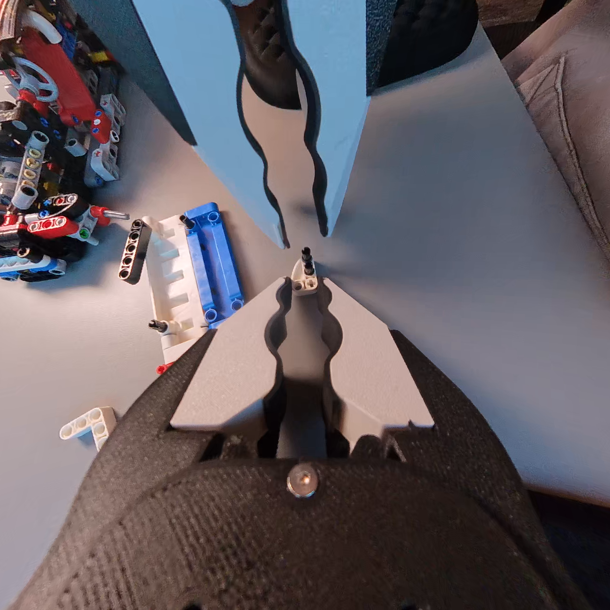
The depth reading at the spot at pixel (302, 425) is 5.3in.
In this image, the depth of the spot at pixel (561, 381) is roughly 5.1in.
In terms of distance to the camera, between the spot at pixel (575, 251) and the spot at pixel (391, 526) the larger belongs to the spot at pixel (575, 251).
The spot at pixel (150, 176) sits 7.5in from the camera.
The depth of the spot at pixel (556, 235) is 6.0in.
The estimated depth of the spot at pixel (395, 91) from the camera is 7.7in.
